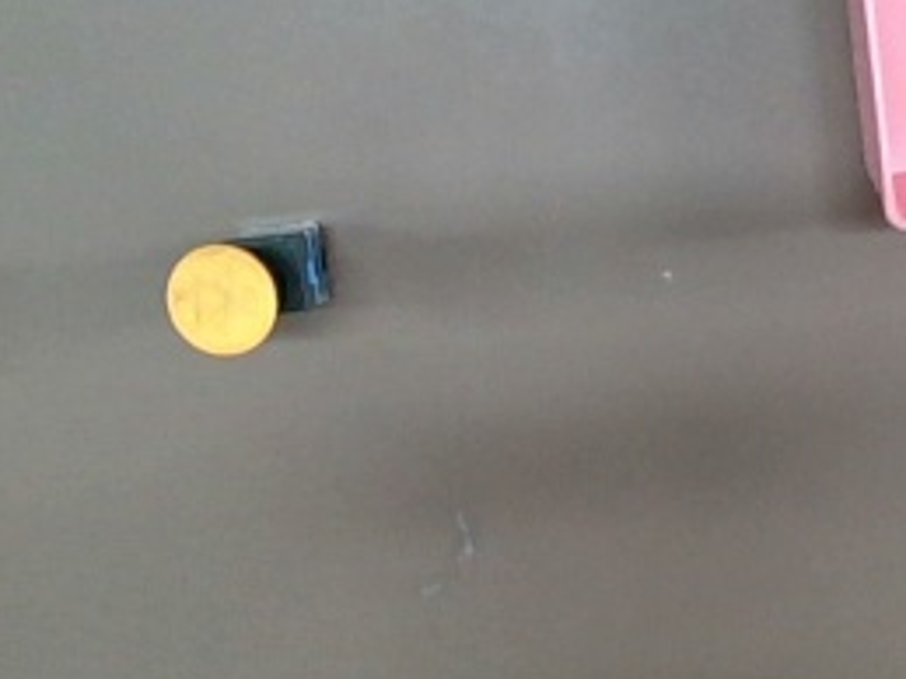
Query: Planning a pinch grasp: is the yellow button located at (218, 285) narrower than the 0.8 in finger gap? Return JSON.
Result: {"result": false}
